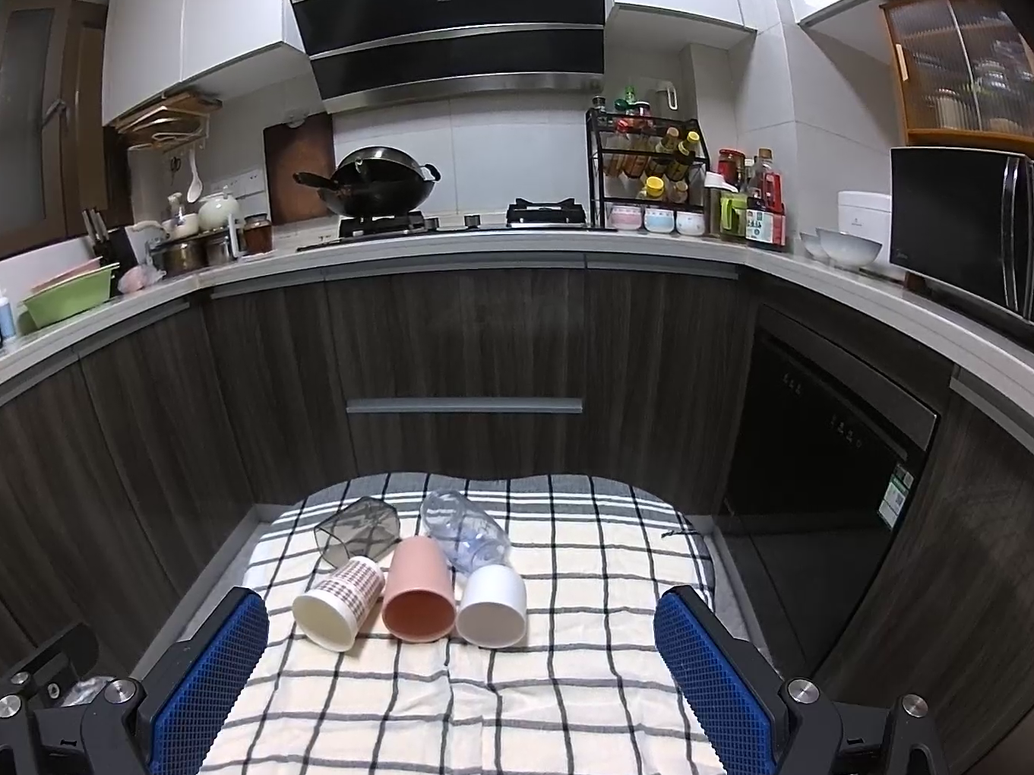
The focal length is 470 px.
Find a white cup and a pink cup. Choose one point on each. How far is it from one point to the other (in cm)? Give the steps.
White cup: pixel (493, 598), depth ≈ 41.9 cm
Pink cup: pixel (417, 598), depth ≈ 45.9 cm
Difference across the image ≈ 7.5 cm
Depth difference = 45.9 − 41.9 = 4.0 cm
Total distance = √(difference across the image² + depth difference²) = √(7.5² + 4.0²) = 8.5 cm
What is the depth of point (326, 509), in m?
0.675
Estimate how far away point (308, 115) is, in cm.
125.2
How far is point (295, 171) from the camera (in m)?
1.367
